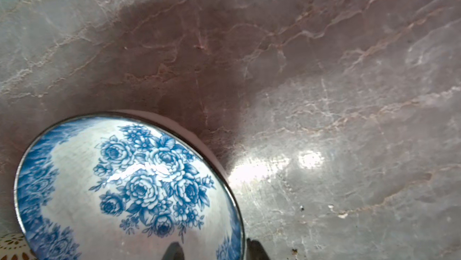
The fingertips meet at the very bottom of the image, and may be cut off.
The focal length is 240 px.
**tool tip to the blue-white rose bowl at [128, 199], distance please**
Distance is 9.4 centimetres.

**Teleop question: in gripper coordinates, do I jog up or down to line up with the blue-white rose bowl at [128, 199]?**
Move down.

